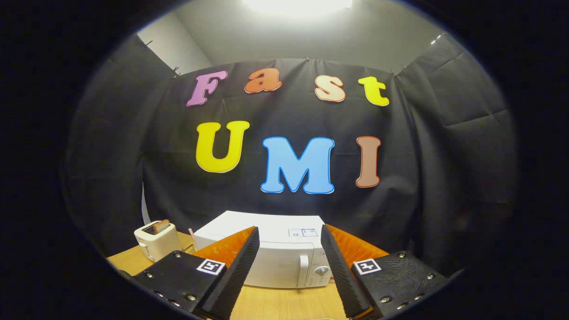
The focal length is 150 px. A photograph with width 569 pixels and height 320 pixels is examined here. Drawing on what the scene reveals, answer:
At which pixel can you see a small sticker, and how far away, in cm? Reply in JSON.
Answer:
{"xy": [304, 232], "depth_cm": 41.6}

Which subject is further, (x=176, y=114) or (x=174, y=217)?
(x=176, y=114)

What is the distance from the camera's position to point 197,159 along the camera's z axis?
0.724m

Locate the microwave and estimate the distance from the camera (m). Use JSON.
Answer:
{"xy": [269, 254], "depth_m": 0.314}

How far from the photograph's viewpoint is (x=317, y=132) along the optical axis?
0.726m

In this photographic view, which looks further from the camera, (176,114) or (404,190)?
(176,114)

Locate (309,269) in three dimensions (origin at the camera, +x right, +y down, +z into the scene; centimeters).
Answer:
(6.1, 33.3, 30.6)

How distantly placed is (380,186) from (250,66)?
1177 millimetres

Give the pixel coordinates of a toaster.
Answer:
[155, 239]

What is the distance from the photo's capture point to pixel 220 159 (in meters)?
0.723

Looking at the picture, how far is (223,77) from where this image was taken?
0.843m

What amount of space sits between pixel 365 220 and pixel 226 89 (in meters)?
1.167

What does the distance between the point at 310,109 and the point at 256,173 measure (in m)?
0.457

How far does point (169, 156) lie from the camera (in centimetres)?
72.2

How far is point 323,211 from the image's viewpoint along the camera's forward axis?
0.663 meters

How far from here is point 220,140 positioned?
2.436ft

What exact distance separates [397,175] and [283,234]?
26.13 inches

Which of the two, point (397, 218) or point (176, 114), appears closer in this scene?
point (397, 218)

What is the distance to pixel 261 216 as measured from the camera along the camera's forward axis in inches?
22.59

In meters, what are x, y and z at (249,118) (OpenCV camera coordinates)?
(-0.181, -0.248, 0.765)
